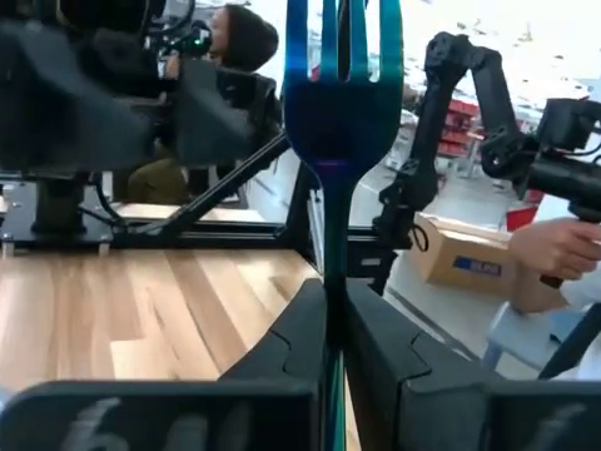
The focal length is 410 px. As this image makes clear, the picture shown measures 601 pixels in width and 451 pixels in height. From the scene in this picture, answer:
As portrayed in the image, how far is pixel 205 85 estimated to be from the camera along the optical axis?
0.223m

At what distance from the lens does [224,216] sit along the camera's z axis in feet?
2.482

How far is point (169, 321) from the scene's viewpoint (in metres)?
0.450

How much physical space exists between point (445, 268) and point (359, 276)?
255.5 centimetres

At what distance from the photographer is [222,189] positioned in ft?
2.013

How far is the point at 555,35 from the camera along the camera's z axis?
398.4 cm

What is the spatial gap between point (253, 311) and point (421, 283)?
112.50 inches

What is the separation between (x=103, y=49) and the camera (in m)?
0.211

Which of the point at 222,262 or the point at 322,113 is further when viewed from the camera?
the point at 222,262

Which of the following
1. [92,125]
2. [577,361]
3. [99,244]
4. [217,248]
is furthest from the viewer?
[577,361]

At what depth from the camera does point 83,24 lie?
0.682ft

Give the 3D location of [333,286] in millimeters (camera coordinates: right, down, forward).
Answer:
(8, 15, 97)

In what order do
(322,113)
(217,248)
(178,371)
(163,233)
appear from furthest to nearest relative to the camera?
(217,248)
(163,233)
(178,371)
(322,113)

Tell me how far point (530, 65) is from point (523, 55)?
0.122m

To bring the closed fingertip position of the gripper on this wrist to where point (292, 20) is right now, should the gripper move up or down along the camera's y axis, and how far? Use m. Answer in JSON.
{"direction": "up", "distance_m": 0.062}

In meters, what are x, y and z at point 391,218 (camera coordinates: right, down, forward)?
(0.181, -0.013, 0.813)

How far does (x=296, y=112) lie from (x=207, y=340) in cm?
39.2

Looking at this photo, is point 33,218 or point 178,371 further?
point 33,218

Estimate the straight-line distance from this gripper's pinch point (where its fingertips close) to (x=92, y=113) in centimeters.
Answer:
12.4

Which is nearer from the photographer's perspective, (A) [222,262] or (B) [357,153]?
(B) [357,153]

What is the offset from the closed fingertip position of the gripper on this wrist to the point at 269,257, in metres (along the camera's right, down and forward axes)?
(-0.061, 0.033, 0.565)

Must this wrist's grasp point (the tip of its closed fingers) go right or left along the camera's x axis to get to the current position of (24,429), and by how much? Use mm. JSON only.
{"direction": "left", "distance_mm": 35}

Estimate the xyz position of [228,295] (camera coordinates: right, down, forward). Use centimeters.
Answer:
(-9.5, 9.1, 53.1)

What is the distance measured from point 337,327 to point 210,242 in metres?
0.575

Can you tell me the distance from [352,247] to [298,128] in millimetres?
714

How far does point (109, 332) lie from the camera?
0.408 m

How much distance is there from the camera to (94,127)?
16.1 cm
